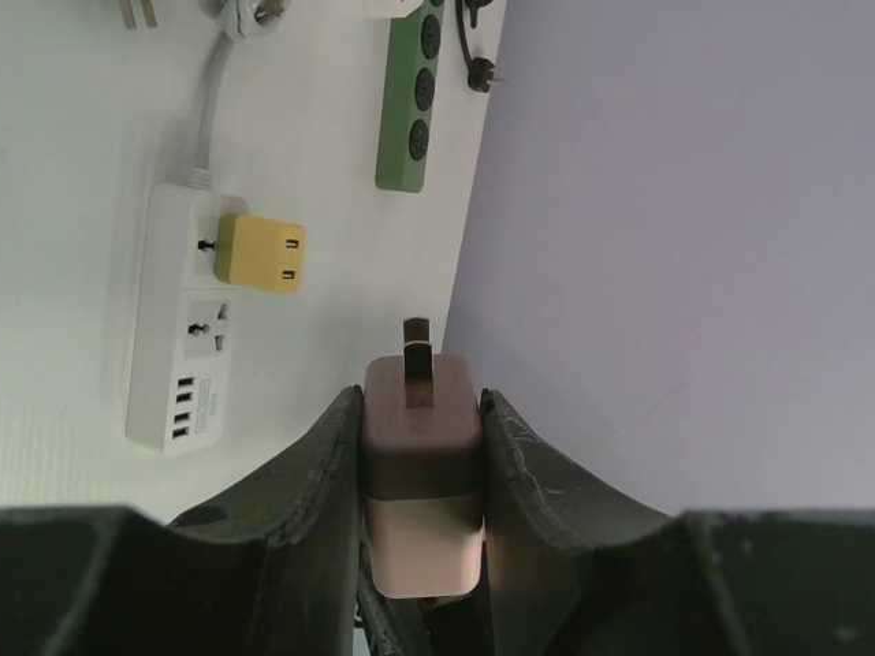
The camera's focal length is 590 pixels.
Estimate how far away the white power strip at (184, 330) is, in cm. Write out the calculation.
Actual size ≈ 15.6 cm
Endpoints: (172, 455), (199, 189)
Size in pixels = √((199 − 172)² + (455 − 189)²) = 267 px
Distance = focal length × actual size / size in pixels = 590 × 15.6 / 267 = 34.5 cm
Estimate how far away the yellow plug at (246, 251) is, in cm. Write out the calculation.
Actual size ≈ 5.1 cm
Endpoints: (216, 247), (303, 259)
Size in pixels = √((303 − 216)² + (259 − 247)²) = 88 px
Distance = focal length × actual size / size in pixels = 590 × 5.1 / 88 = 34.2 cm
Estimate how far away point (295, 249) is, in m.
0.341
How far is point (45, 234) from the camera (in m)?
0.281
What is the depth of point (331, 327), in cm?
53.6
